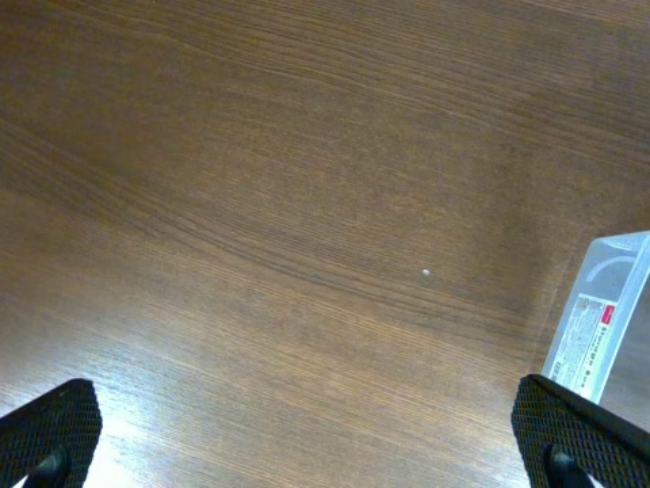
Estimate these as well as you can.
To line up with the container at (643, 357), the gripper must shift right.
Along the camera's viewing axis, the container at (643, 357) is 339 mm out.
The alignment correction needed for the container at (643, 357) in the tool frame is 260 mm right and 155 mm down.
